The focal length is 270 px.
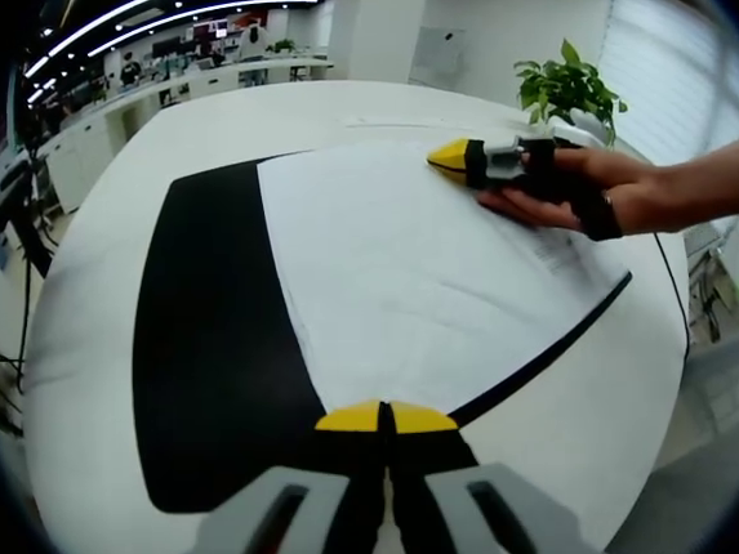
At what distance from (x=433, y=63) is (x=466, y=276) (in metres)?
3.565

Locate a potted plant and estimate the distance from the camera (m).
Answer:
(566,85), 0.502 m

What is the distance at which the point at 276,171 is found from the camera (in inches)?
10.34

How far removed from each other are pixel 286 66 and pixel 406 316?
2511mm

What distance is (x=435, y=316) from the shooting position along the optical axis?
15.7cm

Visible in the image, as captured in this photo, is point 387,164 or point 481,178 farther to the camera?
point 387,164

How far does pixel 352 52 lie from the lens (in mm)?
1948

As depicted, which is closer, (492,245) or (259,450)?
(259,450)

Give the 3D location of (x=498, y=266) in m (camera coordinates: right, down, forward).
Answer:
(0.098, -0.009, 0.191)

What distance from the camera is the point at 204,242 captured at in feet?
0.605

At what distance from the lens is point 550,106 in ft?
1.866

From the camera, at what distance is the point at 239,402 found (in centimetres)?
11.4

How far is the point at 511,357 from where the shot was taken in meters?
0.140

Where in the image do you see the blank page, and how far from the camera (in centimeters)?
(405,266), 18.3 centimeters

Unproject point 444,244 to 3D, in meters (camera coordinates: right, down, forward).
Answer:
(0.057, -0.025, 0.202)

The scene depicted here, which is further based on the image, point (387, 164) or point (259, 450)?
point (387, 164)

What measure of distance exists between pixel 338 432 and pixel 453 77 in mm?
3479

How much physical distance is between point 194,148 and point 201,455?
40.2cm

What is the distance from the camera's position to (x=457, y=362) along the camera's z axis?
0.449ft
